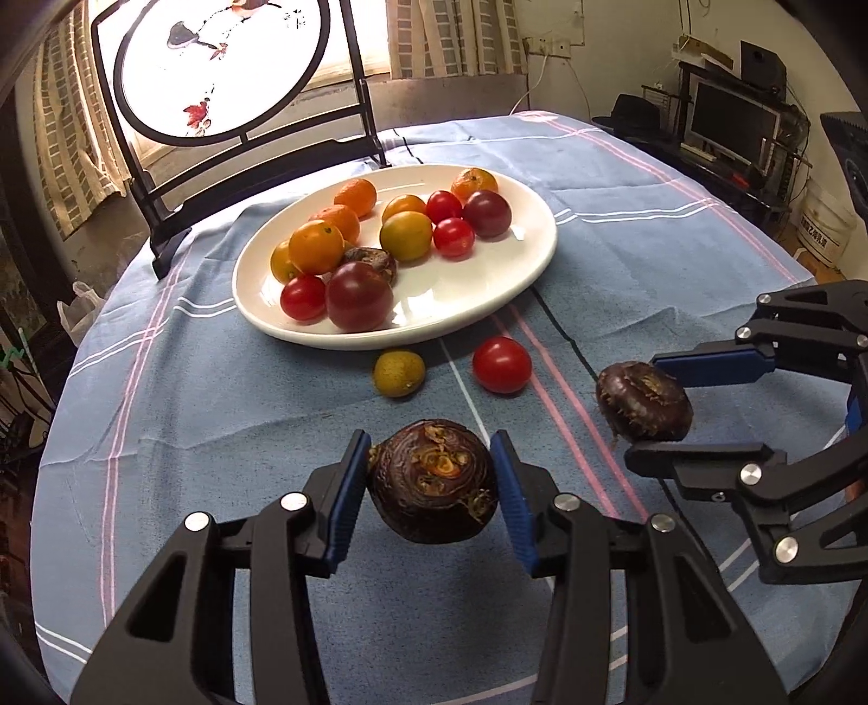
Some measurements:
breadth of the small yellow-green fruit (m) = 0.027
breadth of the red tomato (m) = 0.030
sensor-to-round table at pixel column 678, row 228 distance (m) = 0.261
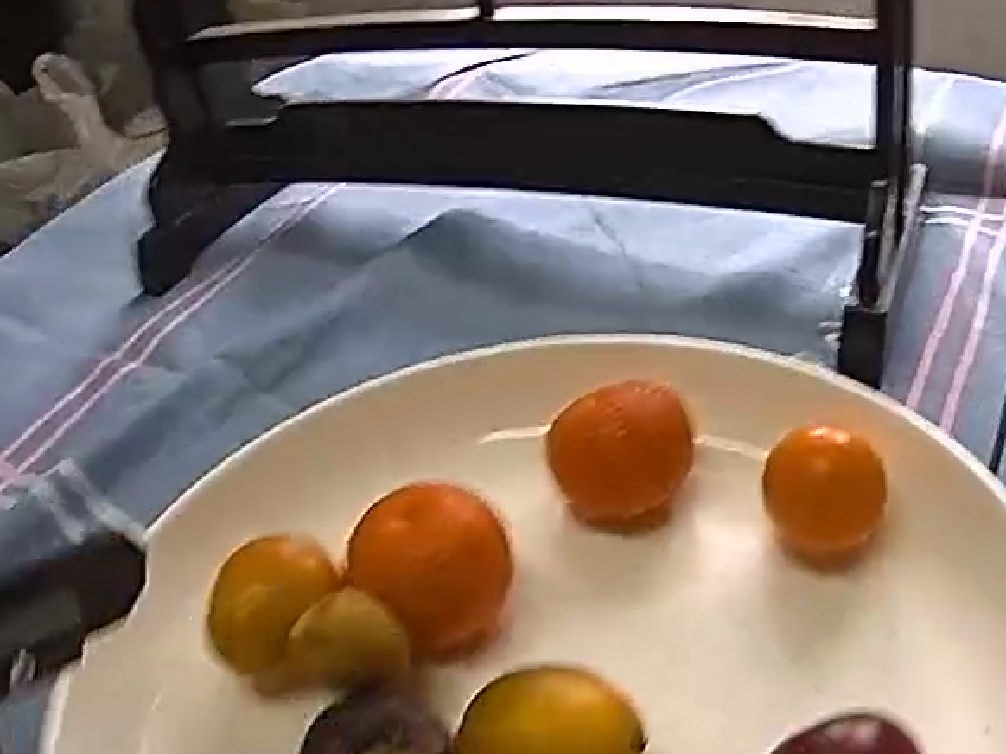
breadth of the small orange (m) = 0.034
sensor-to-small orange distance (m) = 0.275
